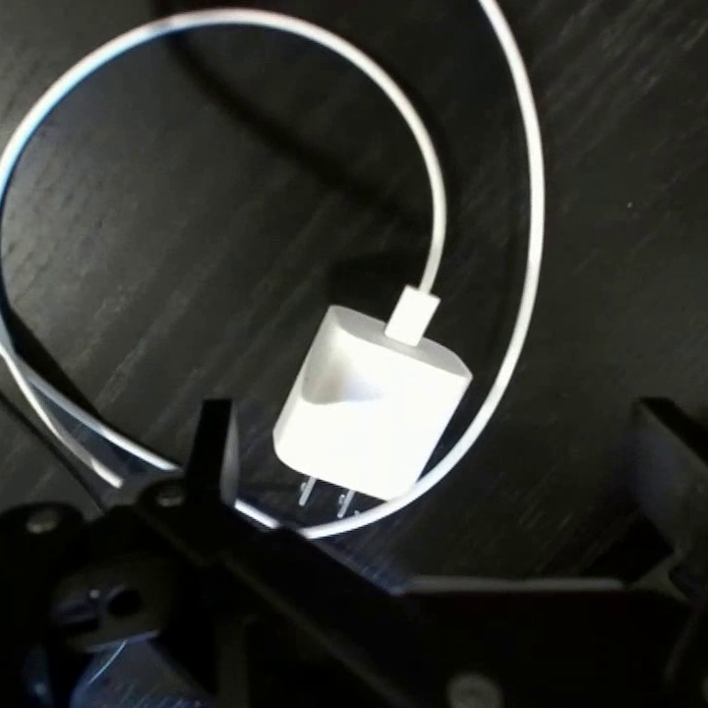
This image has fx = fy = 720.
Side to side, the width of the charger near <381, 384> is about 4.2 centimetres.
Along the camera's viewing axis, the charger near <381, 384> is 18.9 centimetres out.
